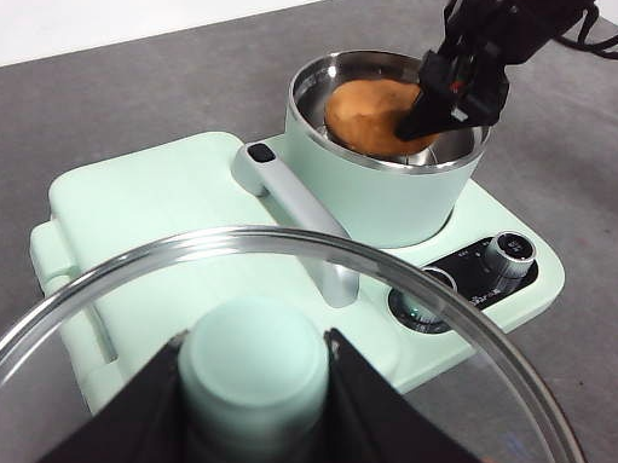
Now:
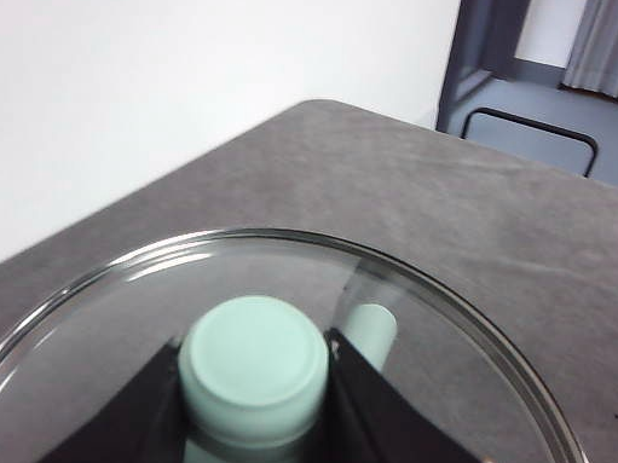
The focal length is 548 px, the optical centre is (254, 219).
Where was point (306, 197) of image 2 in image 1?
hidden
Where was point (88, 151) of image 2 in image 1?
out of view
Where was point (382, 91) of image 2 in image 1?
out of view
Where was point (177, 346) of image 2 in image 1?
on the gripper
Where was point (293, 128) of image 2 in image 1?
out of view
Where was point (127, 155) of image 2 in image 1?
out of view
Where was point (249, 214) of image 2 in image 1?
[409, 35]
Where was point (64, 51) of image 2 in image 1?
out of view
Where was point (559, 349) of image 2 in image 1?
[616, 169]
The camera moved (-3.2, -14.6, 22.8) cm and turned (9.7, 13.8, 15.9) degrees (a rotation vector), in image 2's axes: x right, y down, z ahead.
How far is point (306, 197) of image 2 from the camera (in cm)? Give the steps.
Same point in image 1: hidden, so can't triangulate
Depth ≈ 66.6 cm
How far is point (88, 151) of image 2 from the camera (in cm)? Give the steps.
Same point in image 1: out of view, so can't triangulate
Depth ≈ 59.4 cm
